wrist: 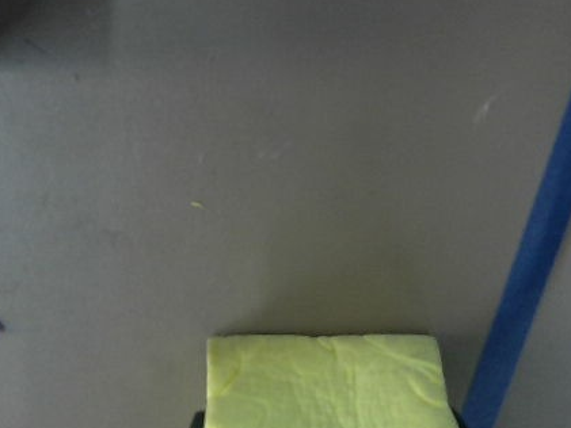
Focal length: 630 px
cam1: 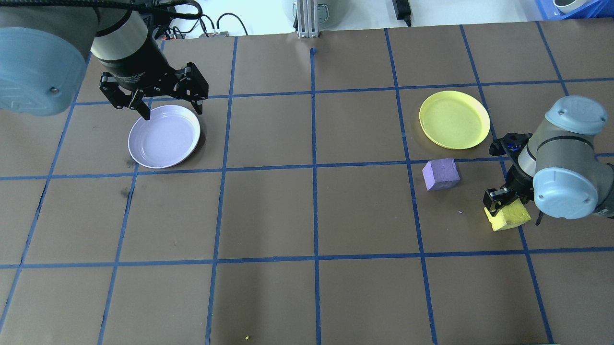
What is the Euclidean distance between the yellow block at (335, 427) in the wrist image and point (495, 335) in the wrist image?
approximately 5.9 centimetres
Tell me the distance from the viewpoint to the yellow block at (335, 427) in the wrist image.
approximately 13.2 centimetres
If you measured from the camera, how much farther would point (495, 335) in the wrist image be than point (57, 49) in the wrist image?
approximately 2.7 centimetres
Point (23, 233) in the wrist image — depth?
approximately 15.5 centimetres
